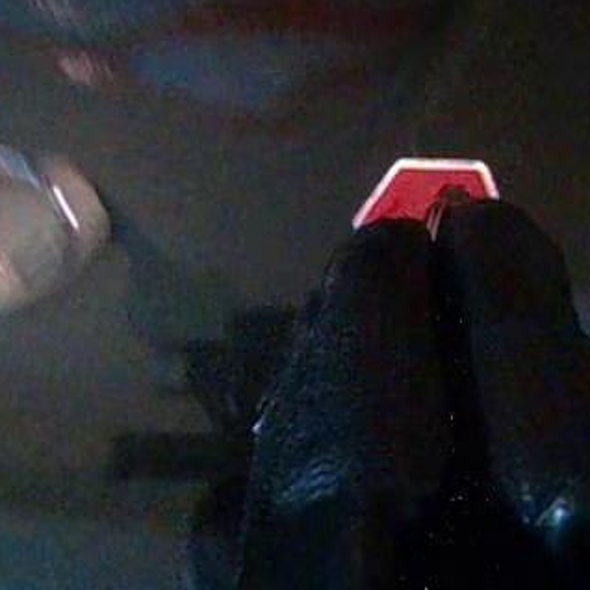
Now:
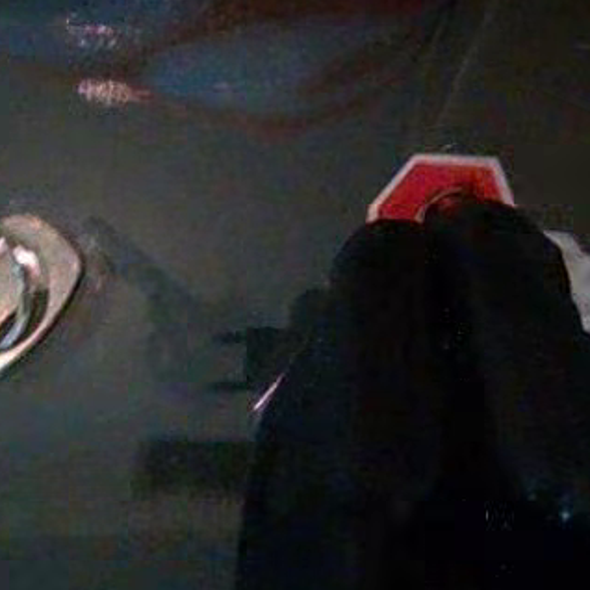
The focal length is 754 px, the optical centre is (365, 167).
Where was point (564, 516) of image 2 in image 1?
on the gripper
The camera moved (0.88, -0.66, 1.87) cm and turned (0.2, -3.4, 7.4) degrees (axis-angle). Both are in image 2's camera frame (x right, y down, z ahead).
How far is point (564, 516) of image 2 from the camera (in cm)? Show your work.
Same point in image 1: it moves with the camera, so can't triangulate
Depth ≈ 5.5 cm
